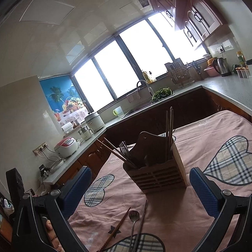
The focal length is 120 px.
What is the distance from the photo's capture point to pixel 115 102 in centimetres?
219.1

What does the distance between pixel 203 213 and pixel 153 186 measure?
168mm

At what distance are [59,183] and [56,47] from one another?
5.918 ft

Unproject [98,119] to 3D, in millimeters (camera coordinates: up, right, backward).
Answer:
(105, -454, -1912)

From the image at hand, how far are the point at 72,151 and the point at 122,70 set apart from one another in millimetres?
1655

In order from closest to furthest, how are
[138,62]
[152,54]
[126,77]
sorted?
[152,54] < [138,62] < [126,77]

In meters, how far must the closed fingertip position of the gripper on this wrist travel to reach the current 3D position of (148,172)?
0.192

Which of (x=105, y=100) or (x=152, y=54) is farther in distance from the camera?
(x=105, y=100)

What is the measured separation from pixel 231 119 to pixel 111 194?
61.3cm

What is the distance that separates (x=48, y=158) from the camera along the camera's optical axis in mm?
1341

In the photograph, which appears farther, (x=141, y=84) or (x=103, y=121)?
(x=103, y=121)

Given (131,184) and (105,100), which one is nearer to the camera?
(131,184)

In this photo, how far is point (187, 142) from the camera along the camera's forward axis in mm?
467

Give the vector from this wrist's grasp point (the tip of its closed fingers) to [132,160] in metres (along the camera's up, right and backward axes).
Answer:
(-0.058, 0.002, -0.212)

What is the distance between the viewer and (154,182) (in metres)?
0.304

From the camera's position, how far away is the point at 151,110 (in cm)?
141.6

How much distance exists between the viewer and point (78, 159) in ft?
3.955

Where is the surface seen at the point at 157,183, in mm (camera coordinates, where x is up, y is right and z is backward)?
(-164, 85, -304)

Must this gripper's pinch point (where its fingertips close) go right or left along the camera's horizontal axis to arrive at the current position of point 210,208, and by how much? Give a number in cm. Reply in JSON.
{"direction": "right", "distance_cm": 4.2}

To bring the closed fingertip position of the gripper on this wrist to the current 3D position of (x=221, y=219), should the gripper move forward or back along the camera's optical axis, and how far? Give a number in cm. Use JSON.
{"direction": "back", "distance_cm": 9.4}

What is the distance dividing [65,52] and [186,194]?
230.1 centimetres

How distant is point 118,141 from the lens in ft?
5.839

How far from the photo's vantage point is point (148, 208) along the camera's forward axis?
278 millimetres

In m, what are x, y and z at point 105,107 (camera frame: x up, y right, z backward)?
(0.386, -0.413, -2.404)

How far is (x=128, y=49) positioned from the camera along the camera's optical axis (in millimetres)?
1873

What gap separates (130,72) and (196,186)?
2.235 meters

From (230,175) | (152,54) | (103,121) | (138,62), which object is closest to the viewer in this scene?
(230,175)
